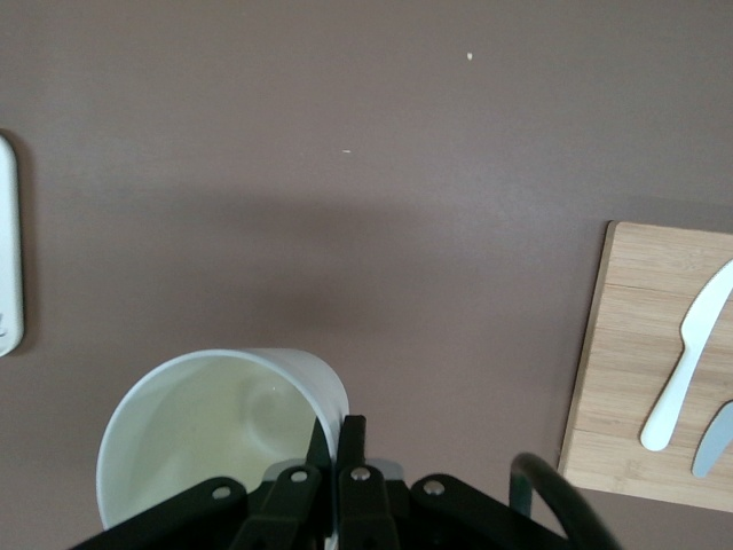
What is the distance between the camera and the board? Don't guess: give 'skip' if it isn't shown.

37.2 cm

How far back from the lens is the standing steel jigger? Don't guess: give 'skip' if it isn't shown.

skip

